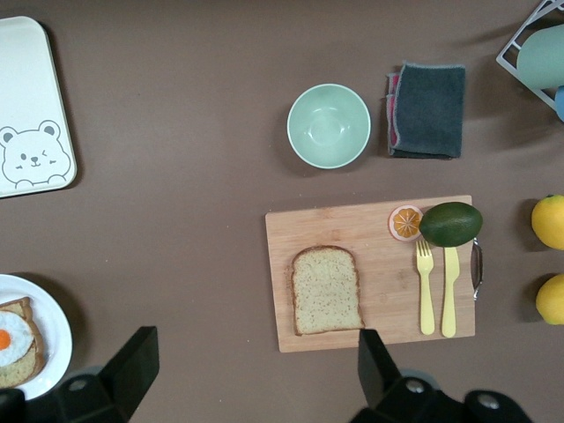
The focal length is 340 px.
Operator: gripper right or left of the wooden cutting board at x=357, y=228?
Robot: left
Operator: gripper too close to the orange slice at x=404, y=220. which way should it move sideways, left or right?
Robot: left
